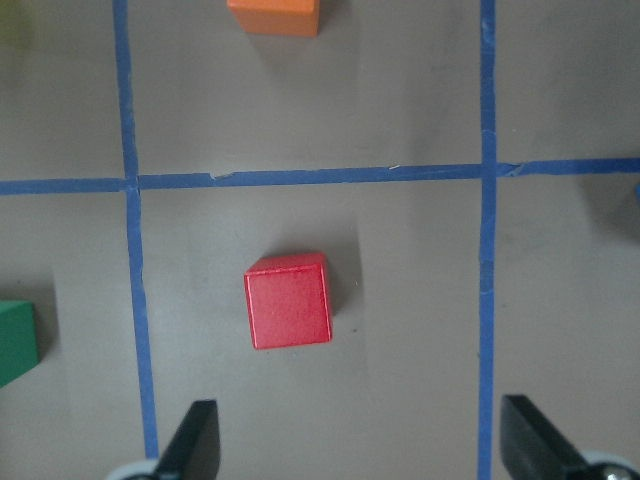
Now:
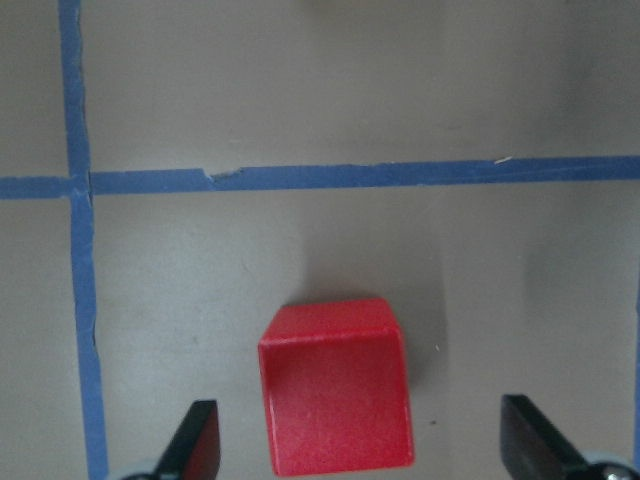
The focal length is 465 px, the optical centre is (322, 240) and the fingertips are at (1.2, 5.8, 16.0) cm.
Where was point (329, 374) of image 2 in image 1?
[284, 291]
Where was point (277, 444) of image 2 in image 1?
[255, 330]
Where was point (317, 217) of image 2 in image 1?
[281, 202]
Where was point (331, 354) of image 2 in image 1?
[284, 280]
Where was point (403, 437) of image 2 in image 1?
[325, 325]
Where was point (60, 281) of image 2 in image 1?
[119, 244]
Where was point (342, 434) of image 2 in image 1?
[291, 324]
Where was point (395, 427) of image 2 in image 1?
[321, 319]
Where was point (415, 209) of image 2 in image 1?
[341, 197]
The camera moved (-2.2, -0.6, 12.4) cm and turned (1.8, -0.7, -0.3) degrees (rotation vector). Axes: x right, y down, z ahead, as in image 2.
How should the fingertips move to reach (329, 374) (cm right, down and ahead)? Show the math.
In image 1: (284, 291)
Lens distortion: small
Corrected for the turn = (284, 291) rotated by (-1.8, 0.7, 0.3) degrees = (289, 306)
Shift in y = 306 - 374 = -68 px
Pixels from centre = 306 - 240 = 66 px
Depth = (focal length * move down - pixels from centre * move ahead) / shift = (465 * (-0.6) - 66 * 12.4) / (-68) = (-279 - 818.4) / (-68) = -1097.4 / (-68) = 16.1 cm
Right of the camera = (x - centre x) * depth / focal length = (329 - 322) * 16.1 / 465 = 0.2 cm
Down from the camera = (y - centre y) * depth / focal length = (374 - 240) * 16.1 / 465 = 4.6 cm
From the fingertips = (right, down, depth) - fingertips = (0.2, 4.6, 16.1) - (1.2, 5.8, 16.0) = (-1.0, -1.2, 0.1) cm
Between the fingers? maybe
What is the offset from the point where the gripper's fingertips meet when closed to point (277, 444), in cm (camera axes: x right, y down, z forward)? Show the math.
In image 1: (255, 330)
Lens distortion: small
Corrected for the turn = (255, 330) rotated by (-1.8, 0.7, 0.3) degrees = (260, 345)
Shift in y = 345 - 444 = -99 px
Pixels from centre = 345 - 240 = 105 px
Depth = (focal length * move down - pixels from centre * move ahead) / shift = (465 * (-0.6) - 105 * 12.4) / (-99) = (-279 - 1302) / (-99) = -1581 / (-99) = 16.0 cm
Right of the camera = (x - centre x) * depth / focal length = (277 - 322) * 16.0 / 465 = -1.5 cm
Down from the camera = (y - centre y) * depth / focal length = (444 - 240) * 16.0 / 465 = 7.0 cm
From the fingertips = (right, down, depth) - fingertips = (-1.5, 7.0, 16.0) - (1.2, 5.8, 16.0) = (-2.7, 1.2, 0.0) cm
Between the fingers? maybe
